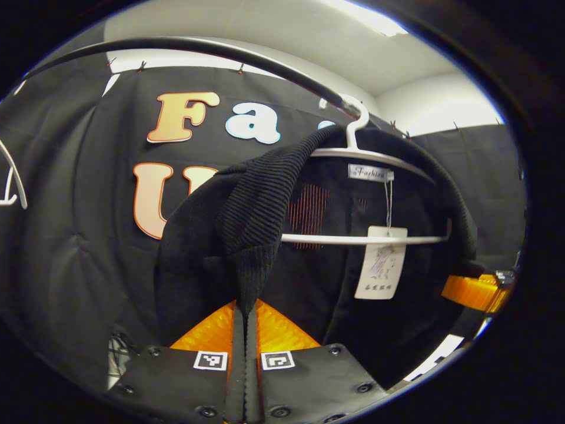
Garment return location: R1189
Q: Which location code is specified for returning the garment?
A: The specified return location is R1189.
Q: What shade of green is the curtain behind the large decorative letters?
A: The curtain is black rather than green.
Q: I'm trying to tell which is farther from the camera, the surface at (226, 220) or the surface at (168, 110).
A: surface at (168, 110)
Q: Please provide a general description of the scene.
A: A black garment with a ribbed edge and a white tag is on a white hanger, in front of a dark curtain bearing large decorative letters. A gripper with orange parts and black-and-white square markers is at the bottom of the view. A curved rail runs across the upper part of the scene.
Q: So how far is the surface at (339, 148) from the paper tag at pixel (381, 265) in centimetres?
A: 14.3
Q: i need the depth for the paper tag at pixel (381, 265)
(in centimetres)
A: 17.6
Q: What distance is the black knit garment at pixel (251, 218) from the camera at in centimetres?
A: 14.1
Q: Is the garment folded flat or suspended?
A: Suspended from a hanger
